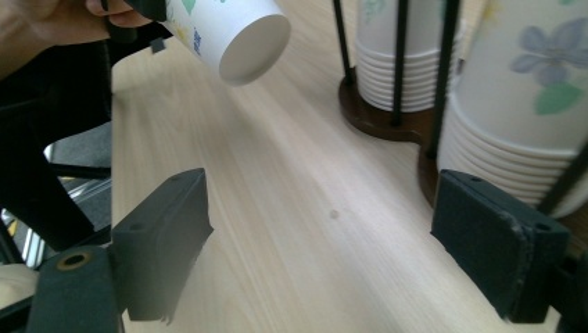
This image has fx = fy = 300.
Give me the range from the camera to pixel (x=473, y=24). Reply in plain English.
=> 0.289 m or so.
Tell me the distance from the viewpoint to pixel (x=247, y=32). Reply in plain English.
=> Somewhere near 0.158 m.
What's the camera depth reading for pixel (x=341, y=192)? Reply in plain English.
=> It's about 0.202 m away.
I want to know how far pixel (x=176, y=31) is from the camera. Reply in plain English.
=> It's about 0.174 m away.
